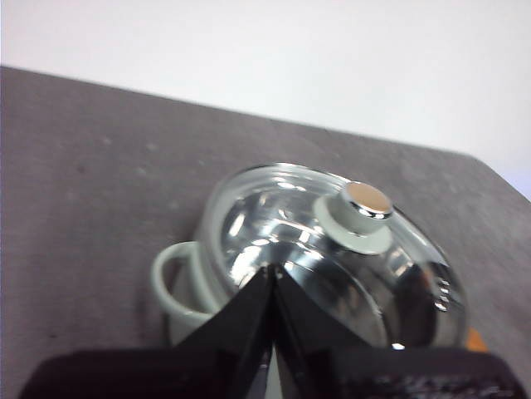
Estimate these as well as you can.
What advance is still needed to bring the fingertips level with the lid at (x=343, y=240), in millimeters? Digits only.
144
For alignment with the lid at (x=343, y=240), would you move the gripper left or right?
right
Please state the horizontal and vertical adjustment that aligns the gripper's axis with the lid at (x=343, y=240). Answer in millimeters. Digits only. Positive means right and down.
(55, 58)
